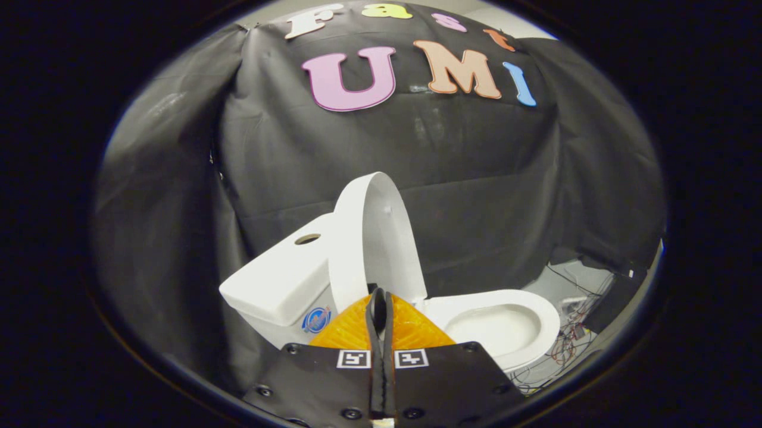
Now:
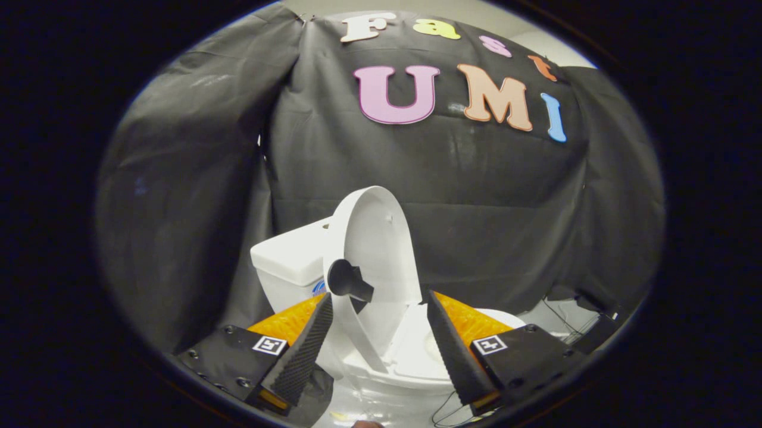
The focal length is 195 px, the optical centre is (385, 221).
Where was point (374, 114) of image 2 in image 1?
[331, 103]
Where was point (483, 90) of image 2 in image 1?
[444, 63]
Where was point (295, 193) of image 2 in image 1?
[263, 206]
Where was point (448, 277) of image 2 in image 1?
[445, 262]
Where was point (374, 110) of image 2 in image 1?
[330, 99]
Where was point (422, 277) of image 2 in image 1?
[424, 268]
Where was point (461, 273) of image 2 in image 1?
[459, 255]
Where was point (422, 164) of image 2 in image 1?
[394, 148]
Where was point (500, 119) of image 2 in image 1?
[467, 89]
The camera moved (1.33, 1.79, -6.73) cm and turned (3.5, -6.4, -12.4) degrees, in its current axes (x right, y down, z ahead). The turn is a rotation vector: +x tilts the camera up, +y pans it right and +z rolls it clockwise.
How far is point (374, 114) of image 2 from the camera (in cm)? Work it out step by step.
Same point in image 1: (331, 103)
Lens distortion: too large to triangulate
Estimated depth ≈ 58.7 cm
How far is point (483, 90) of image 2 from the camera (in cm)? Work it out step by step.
Same point in image 1: (444, 63)
Lens distortion: too large to triangulate
Estimated depth ≈ 49.9 cm
